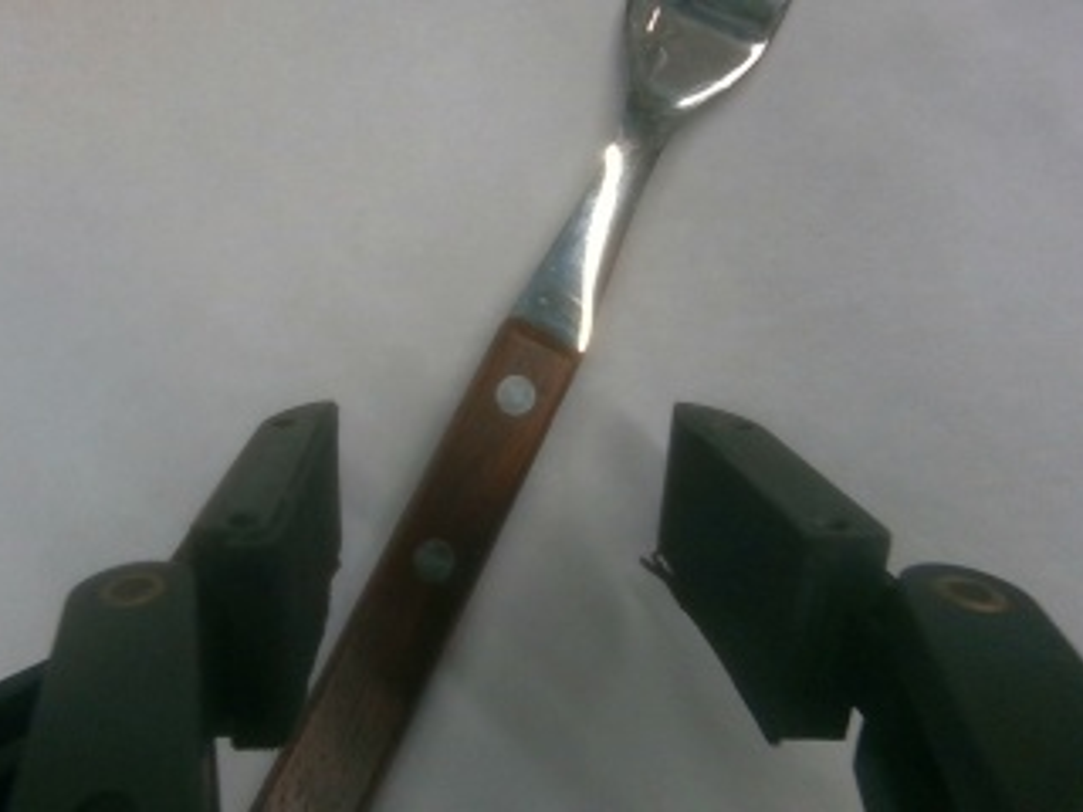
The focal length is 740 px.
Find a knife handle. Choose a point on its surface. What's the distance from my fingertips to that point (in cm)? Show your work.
Where the fingertips would meet: pixel (493, 449), depth ≈ 11.2 cm
Knife handle: pixel (329, 769), depth ≈ 11.0 cm
Ahead = object depth − fingertip depth = 11.0 − 11.2 = -0.2 cm
Right of the fingertips ≈ -2.5 cm
Down from the fingertips ≈ 4.8 cm
Total distance = √(ahead² + right² + down²) = √((-0.2)² + (-2.5)² + 4.8²) = 5.4 cm
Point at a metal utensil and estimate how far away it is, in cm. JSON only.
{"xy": [698, 42], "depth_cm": 11.6}
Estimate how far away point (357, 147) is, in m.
0.12
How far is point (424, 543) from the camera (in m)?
0.11
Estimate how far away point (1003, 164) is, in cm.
11.7
